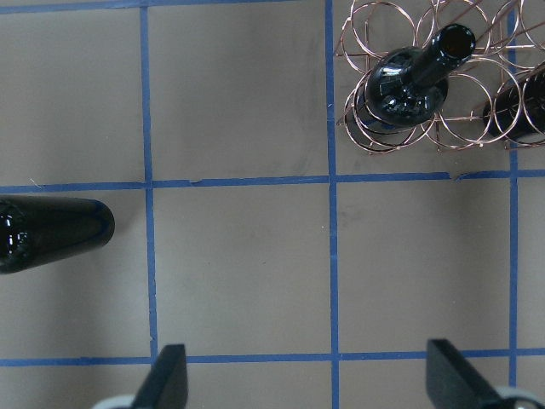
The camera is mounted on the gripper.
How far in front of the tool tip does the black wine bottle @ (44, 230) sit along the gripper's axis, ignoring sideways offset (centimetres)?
That'd be 20.9 centimetres.

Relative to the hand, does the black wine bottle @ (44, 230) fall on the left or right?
I'd say left.

